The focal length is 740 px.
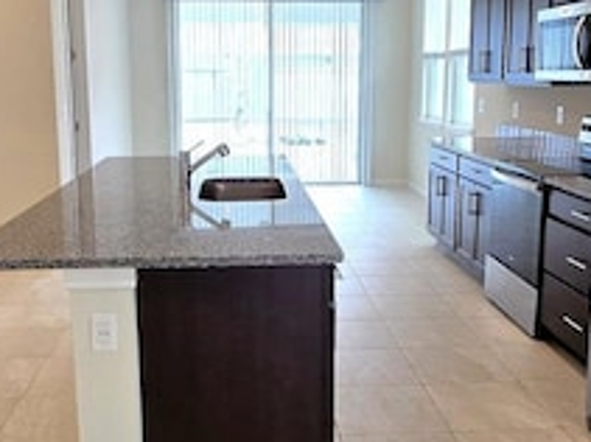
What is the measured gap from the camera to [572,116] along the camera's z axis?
4790 mm

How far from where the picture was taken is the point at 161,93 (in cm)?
860

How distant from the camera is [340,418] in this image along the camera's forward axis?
3040mm

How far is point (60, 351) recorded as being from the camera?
3.73 metres

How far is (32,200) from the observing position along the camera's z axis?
5.17 metres

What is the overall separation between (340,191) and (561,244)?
495 cm

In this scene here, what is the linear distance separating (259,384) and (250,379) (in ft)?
0.11

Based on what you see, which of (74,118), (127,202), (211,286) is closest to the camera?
(211,286)

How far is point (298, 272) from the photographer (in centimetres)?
222

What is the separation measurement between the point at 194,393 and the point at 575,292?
6.71ft

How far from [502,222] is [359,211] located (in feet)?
10.2

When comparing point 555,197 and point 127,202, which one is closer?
point 127,202

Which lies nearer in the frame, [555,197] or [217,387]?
[217,387]

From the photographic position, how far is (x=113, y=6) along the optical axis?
7.58 metres

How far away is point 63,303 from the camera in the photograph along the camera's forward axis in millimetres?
4500

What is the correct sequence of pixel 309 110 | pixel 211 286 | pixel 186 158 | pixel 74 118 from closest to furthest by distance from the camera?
pixel 211 286 → pixel 186 158 → pixel 74 118 → pixel 309 110

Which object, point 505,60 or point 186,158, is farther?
point 505,60

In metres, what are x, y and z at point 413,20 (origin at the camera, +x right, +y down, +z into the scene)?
(1.34, -2.31, 8.56)

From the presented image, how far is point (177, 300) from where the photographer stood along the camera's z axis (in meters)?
2.20

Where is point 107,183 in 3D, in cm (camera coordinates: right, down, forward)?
(-83, -17, 325)

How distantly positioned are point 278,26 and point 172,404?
688 cm

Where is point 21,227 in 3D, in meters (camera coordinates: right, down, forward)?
(-0.86, 0.02, 2.30)

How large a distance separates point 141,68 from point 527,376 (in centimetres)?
632
